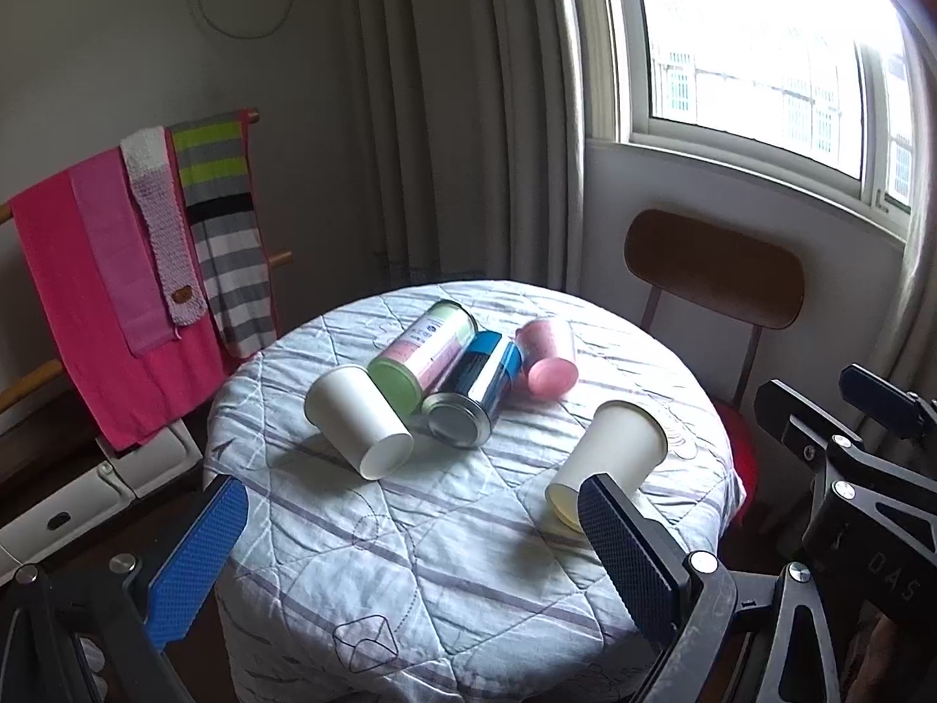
Which one is closer to the lens, the blue can at column 463, row 405 or the pink cup at column 546, row 340, in this image? Answer in a sentence. The blue can sits closer.
Distance of the white paper cup at column 345, row 405 from the lens? Answer in a sentence. It's roughly 0.333 metres from the lens.
Need to know how long the white paper cup at column 345, row 405 is before moving on. Tell me briefly. Roughly 0.104 metres.
Hey, how wide's the blue can at column 463, row 405? Answer in a sentence. I'd put it at 0.056 metres.
Jaw opening for the white paper cup at column 345, row 405? Tell me briefly. The white paper cup at column 345, row 405: about 0.059 metres.
